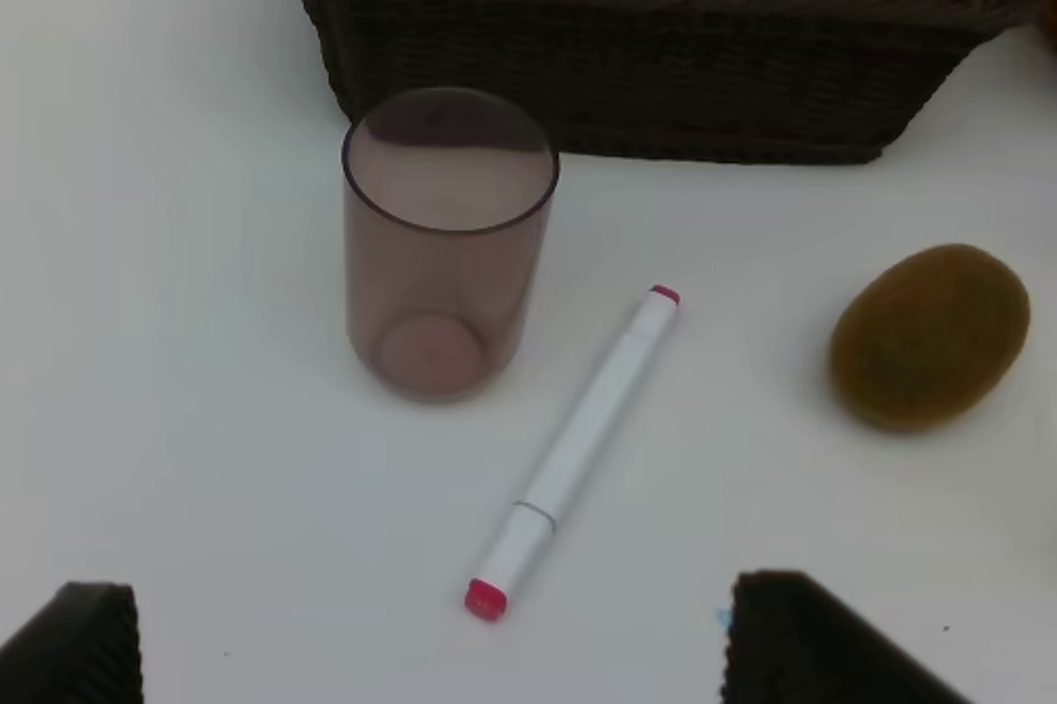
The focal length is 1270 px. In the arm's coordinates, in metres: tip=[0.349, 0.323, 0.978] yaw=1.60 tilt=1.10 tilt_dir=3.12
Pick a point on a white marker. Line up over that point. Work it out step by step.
White marker: at (580, 447)
Spot straight below the gripper: below the image
Gap right in the image: about 0.088 m
Gap up in the image: about 0.197 m
Image right, in the arm's axes = (cos(yaw), sin(yaw)) = (cos(1.60), sin(1.60)) = (-0.029, 1.000)
Image up, in the arm's axes = (-sin(yaw), cos(yaw)) = (-1.000, -0.029)
Move = gap right * image right + gap up * image up = 0.088 * (-0.029, 1.000) + 0.197 * (-1.000, -0.029) = (-0.200, 0.082) m
New position = tip + move = (0.349, 0.323) + (-0.200, 0.082) = (0.149, 0.405) m
Distance to move = sqrt((-0.200)^2 + 0.082^2) = 0.216 m
Lined up before moving (within 0.02 m)? 0.216 >= 0.02, so no
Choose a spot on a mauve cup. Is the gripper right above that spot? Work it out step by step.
Mauve cup: at (448, 239)
Spot straight below the gripper: below the image
Gap right in the image: about 0.030 m
Gap up in the image: about 0.213 m
Image right, in the arm's axes = (cos(yaw), sin(yaw)) = (cos(1.60), sin(1.60)) = (-0.029, 1.000)
Image up, in the arm's axes = (-sin(yaw), cos(yaw)) = (-1.000, -0.029)
Move = gap right * image right + gap up * image up = 0.030 * (-0.029, 1.000) + 0.213 * (-1.000, -0.029) = (-0.214, 0.024) m
New position = tip + move = (0.349, 0.323) + (-0.214, 0.024) = (0.135, 0.347) m
Distance to move = sqrt((-0.214)^2 + 0.024^2) = 0.215 m
Lined up (within 0.02 m)? 0.215 >= 0.02, so no
